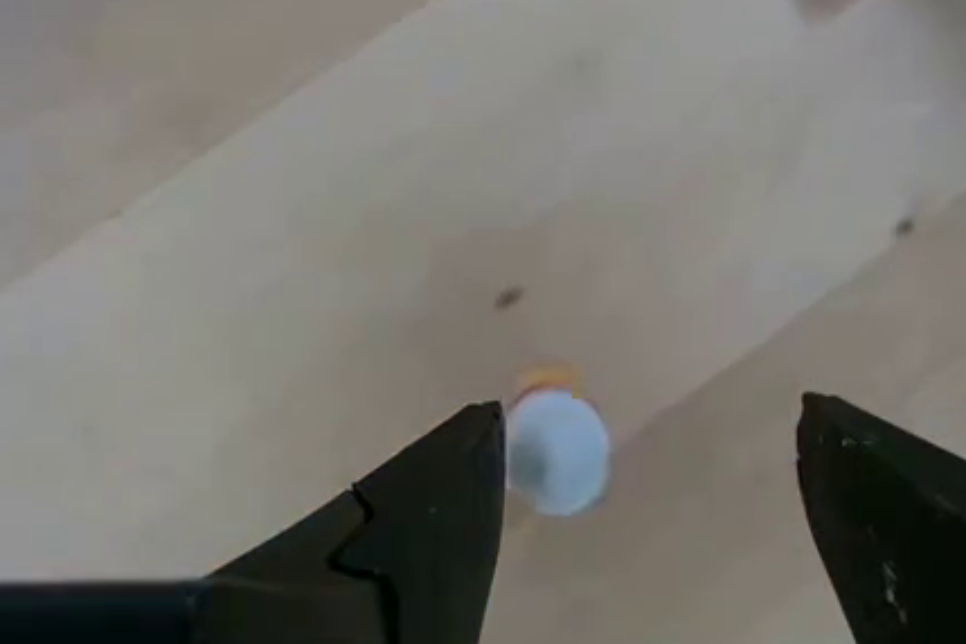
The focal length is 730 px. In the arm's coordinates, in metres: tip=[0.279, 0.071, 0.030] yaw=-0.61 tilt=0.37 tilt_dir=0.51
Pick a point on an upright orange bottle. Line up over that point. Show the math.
Upright orange bottle: pixel (555, 449)
Going straight down, the gripper lands at: (598, 382)
Gap right in the picture ≈ -0.013 m
Gap up in the picture ≈ -0.006 m
Picture right, in the arm's axes = (cos(yaw), sin(yaw)) = (cos(-0.61), sin(-0.61)) = (0.820, -0.573)
Picture up, in the arm's axes = (-sin(yaw), cos(yaw)) = (0.573, 0.820)
Move = gap right * picture right + gap up * picture up = -0.013 * (0.820, -0.573) + (-0.006) * (0.573, 0.820) = (-0.014, 0.003) m
Target = tip + move = (0.279, 0.071) + (-0.014, 0.003) = (0.265, 0.074) m
Distance to move = sqrt((-0.014)^2 + 0.003^2) = 0.014 m
Already lined up (within 0.02 m)? 0.014 < 0.02, so yes
